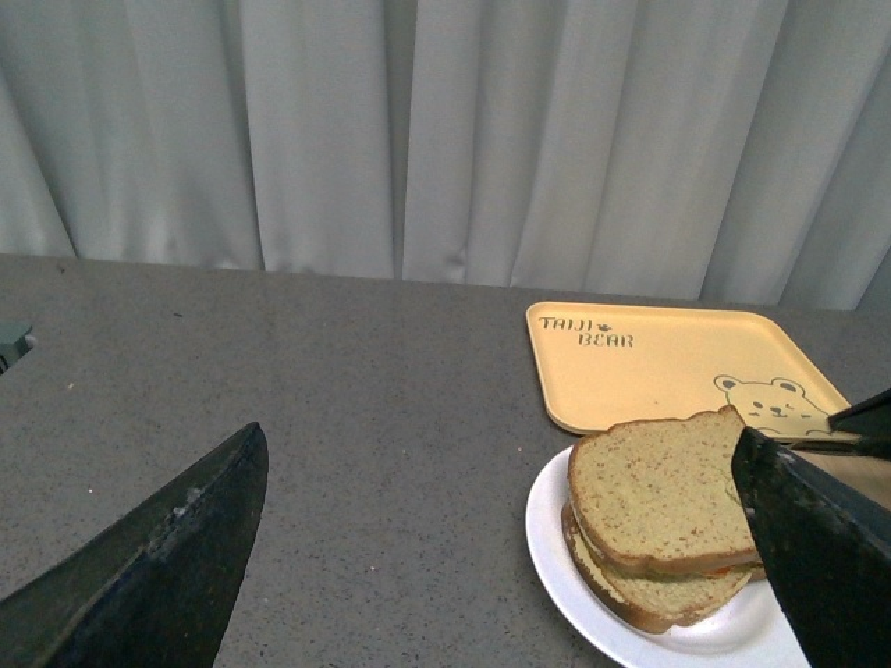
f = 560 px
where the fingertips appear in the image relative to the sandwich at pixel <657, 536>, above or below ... above
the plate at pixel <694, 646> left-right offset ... 0.14 meters right
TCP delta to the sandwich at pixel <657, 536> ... 0.12 meters right, 0.21 meters down, 0.16 meters forward
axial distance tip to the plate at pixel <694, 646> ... 0.12 meters
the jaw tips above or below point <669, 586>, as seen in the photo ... above
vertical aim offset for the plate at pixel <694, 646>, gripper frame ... 0.26 meters down
